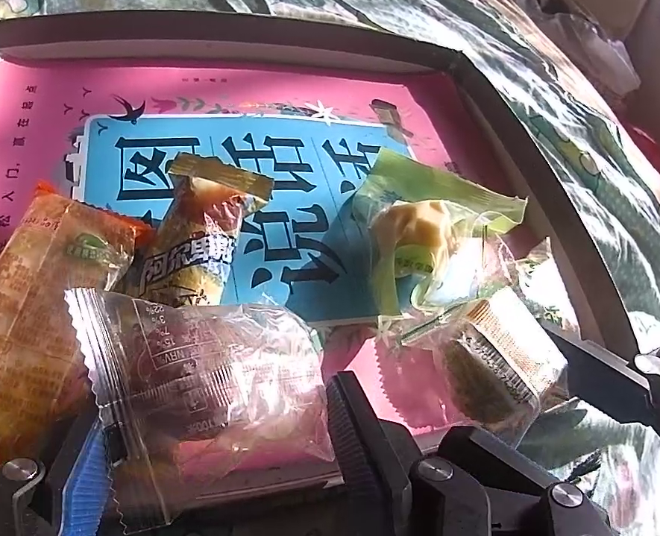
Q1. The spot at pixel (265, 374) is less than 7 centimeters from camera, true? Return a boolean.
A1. false

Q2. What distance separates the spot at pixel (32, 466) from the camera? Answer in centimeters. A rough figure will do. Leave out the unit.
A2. 7

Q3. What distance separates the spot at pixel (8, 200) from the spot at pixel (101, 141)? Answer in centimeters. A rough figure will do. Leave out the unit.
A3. 5

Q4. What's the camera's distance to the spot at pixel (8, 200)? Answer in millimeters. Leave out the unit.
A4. 150

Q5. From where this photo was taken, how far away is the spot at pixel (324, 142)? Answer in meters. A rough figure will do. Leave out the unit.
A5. 0.23

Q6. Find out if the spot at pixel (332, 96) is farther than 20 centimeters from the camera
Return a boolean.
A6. true

